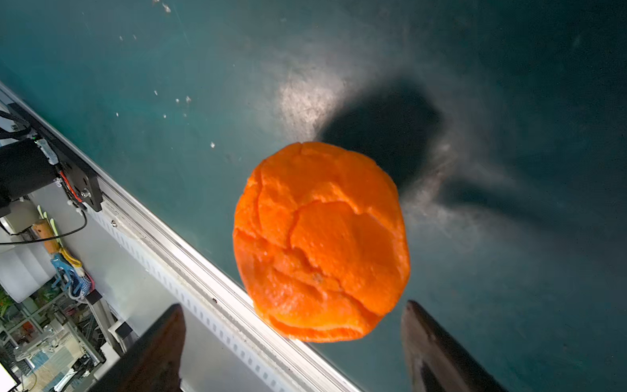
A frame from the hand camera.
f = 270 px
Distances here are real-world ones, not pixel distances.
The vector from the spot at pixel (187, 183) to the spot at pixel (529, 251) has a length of twenty-one centimetres.
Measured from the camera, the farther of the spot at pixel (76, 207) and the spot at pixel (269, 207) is the spot at pixel (76, 207).
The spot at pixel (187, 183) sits twenty-one centimetres from the camera.
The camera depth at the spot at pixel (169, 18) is fourteen centimetres.
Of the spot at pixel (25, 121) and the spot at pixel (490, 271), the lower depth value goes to the spot at pixel (490, 271).
